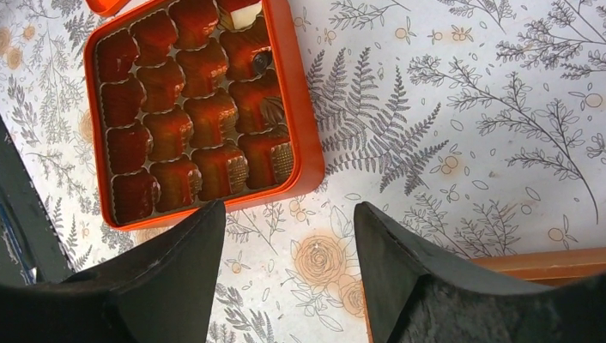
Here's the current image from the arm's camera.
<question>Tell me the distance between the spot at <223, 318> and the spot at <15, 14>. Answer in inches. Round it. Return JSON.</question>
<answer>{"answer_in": 19}</answer>
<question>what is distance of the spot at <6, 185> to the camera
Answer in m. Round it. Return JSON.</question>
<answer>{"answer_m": 0.45}</answer>
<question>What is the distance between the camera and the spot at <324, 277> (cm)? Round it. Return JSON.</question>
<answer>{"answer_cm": 30}</answer>
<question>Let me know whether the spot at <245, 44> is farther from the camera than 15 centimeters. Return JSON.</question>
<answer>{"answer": true}</answer>
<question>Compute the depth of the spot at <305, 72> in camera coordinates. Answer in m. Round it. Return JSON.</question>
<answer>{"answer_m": 0.32}</answer>
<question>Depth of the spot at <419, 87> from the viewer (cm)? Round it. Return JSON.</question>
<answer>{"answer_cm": 28}</answer>
